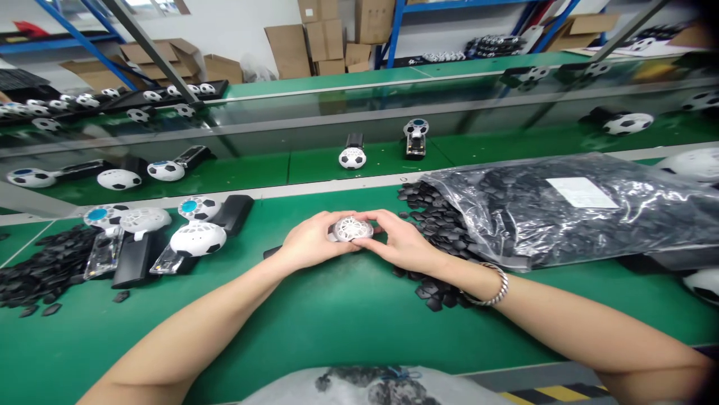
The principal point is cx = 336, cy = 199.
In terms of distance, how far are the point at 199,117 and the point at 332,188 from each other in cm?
82.0

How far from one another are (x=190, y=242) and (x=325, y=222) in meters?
0.186

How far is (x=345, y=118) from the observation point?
1680mm

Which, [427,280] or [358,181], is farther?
[358,181]

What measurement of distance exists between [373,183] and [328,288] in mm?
278

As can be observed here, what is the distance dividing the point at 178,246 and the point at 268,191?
21.0 centimetres

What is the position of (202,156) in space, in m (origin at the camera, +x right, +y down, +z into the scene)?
(-0.381, -0.164, 0.499)

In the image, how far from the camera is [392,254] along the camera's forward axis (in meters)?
0.222

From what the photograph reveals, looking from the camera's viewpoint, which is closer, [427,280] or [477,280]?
[477,280]

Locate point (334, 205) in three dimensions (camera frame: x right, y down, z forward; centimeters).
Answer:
(-0.3, 1.6, 36.0)

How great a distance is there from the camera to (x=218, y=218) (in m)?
0.326

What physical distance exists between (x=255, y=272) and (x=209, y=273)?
144 millimetres

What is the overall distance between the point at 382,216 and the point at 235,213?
267 mm

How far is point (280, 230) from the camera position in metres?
0.327

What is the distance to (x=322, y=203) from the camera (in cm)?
36.9

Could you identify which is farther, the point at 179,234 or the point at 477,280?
the point at 179,234

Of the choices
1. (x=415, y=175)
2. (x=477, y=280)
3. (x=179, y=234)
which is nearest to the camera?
(x=477, y=280)

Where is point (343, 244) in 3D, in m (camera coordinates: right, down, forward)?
(0.010, 0.080, 0.235)

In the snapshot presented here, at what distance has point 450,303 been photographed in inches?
9.09

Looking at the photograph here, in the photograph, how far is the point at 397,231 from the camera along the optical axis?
8.65 inches

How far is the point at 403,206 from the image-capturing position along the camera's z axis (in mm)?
344

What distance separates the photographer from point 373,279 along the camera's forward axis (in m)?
0.257

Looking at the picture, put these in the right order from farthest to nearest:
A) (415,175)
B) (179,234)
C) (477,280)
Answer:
(415,175) > (179,234) > (477,280)
